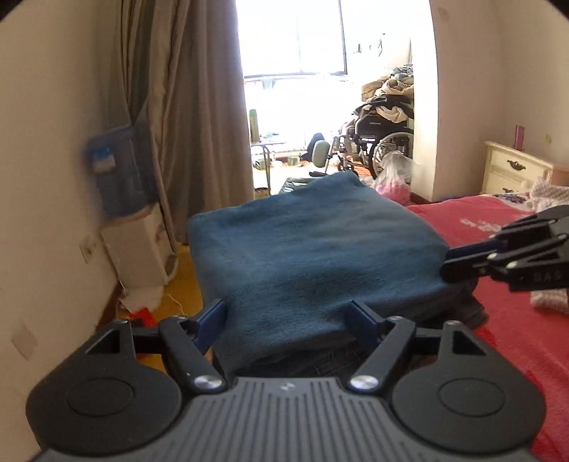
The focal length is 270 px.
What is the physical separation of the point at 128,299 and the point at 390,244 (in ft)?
3.91

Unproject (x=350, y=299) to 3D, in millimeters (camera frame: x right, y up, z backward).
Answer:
(38, -30, -153)

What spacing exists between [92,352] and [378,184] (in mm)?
1965

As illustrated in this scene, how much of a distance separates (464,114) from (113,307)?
2269 mm

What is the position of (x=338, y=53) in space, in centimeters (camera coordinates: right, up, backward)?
(60.1, 216.2, -240.8)

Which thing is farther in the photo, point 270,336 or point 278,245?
point 278,245

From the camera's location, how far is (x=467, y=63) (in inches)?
45.93

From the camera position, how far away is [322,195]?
28.5 cm

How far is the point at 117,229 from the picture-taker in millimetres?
984

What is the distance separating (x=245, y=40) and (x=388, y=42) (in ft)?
4.63

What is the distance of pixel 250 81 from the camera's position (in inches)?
89.58

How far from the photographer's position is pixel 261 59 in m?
2.29

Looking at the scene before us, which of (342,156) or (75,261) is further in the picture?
(342,156)

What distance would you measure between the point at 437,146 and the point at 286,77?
1675 mm

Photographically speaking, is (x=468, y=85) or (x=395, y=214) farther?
(x=468, y=85)

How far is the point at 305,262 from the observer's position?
17.5cm

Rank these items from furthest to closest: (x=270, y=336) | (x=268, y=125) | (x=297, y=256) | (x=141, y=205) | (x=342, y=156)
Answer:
(x=268, y=125) → (x=342, y=156) → (x=141, y=205) → (x=297, y=256) → (x=270, y=336)

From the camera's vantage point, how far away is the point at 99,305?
90.3cm

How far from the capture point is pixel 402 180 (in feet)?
5.68

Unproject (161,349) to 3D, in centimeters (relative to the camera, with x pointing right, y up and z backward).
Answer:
(-4.5, -3.7, -8.8)

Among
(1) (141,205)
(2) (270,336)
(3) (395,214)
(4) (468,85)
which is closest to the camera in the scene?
(2) (270,336)

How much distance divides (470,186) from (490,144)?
1.176 ft

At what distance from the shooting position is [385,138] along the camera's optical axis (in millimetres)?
1745
